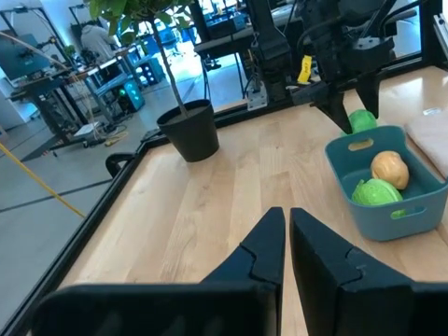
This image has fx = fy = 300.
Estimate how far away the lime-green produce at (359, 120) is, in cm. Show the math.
True size ≈ 3.8 cm
Opposite edges: (350, 123), (373, 116)
Size in pixels = sqrt((373 - 350)^2 + (123 - 116)^2) = 24 px
Distance from the camera = focal length * true size / size in pixels = 300 * 3.8 / 24 = 47.5 cm
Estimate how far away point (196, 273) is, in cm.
36.9
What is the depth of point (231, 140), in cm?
68.3
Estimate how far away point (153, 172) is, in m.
0.662
